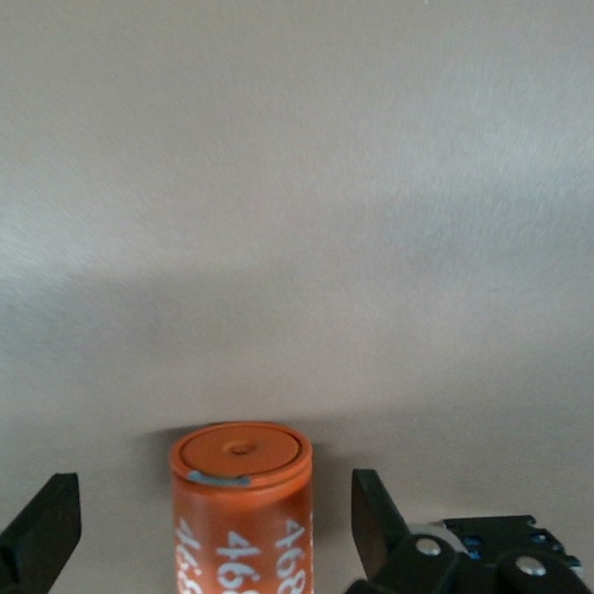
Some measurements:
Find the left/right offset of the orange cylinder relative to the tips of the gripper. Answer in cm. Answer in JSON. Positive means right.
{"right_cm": 0.9}
